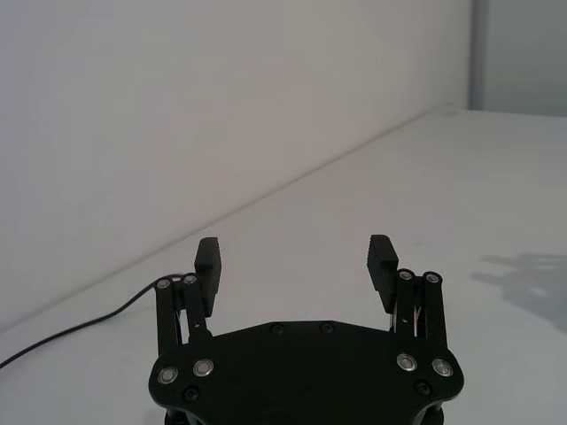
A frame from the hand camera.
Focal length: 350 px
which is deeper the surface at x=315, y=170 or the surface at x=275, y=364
The surface at x=315, y=170

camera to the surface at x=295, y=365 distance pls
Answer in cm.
Roughly 10.2 centimeters

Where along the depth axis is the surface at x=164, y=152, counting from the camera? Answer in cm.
Roughly 44.1 centimeters

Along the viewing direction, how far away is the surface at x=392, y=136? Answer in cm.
Roughly 69.8 centimeters

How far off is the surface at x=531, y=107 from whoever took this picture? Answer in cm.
Roughly 74.9 centimeters

